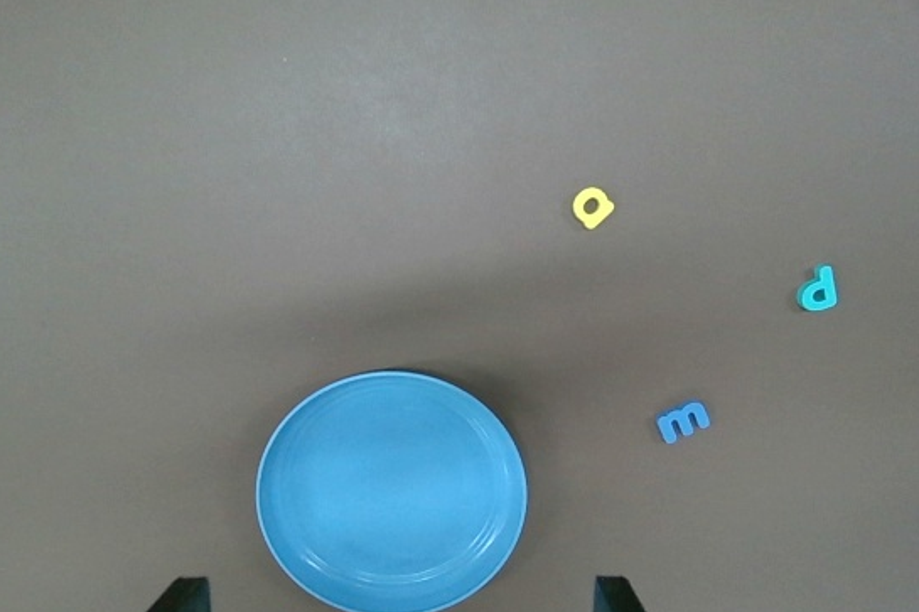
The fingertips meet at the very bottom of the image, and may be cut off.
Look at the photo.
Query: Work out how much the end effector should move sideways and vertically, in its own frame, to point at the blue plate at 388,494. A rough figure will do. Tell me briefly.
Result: You'd move 3 cm to the left and 8 cm down.
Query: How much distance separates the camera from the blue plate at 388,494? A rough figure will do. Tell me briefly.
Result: It's about 50 cm away.
